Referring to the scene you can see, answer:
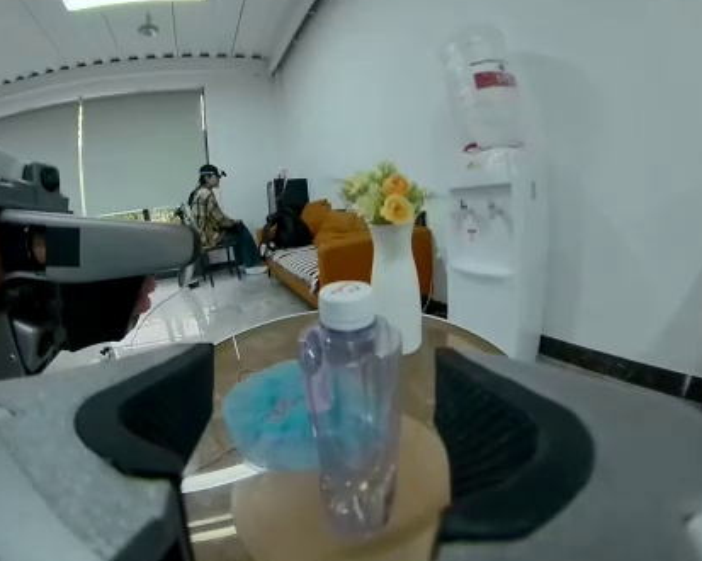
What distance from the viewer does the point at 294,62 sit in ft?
7.740

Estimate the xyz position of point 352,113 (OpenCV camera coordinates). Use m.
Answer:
(0.042, -1.327, 1.776)

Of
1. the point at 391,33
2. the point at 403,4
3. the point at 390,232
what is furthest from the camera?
the point at 391,33

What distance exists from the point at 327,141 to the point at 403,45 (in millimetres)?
1219

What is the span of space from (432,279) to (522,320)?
0.723 meters

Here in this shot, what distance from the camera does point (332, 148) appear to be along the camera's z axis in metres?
2.182

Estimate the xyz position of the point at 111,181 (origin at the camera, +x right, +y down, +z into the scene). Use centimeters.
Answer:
(-309.3, -113.2, 231.2)

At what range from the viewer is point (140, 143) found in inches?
93.63

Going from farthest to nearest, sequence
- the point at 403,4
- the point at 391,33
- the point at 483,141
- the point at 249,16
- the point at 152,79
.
the point at 152,79
the point at 249,16
the point at 391,33
the point at 403,4
the point at 483,141

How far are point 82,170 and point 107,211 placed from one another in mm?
674

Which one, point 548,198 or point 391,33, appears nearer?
point 548,198

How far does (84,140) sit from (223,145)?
1.983 metres

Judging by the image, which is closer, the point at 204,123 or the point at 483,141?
the point at 483,141

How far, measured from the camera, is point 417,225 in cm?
149.7

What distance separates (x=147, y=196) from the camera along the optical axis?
8.596 feet

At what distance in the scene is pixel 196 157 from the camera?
2.811 meters

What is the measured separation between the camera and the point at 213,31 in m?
1.835

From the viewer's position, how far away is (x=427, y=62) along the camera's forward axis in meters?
1.082

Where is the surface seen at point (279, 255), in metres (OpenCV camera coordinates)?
(-0.566, -0.186, 1.994)

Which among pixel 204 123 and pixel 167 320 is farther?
pixel 204 123

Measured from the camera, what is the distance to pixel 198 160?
2.840 meters

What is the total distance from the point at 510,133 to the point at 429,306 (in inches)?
41.64

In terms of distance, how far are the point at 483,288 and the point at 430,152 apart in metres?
0.828
